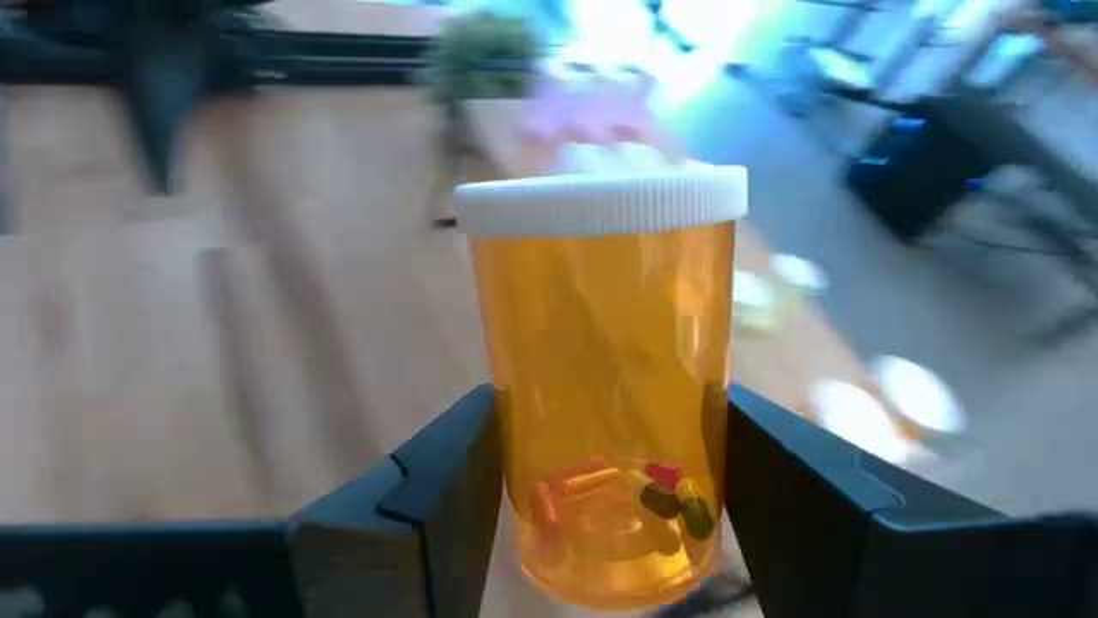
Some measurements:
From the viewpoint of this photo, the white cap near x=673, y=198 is 7.4 centimeters away.
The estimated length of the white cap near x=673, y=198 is 4.2 centimeters.
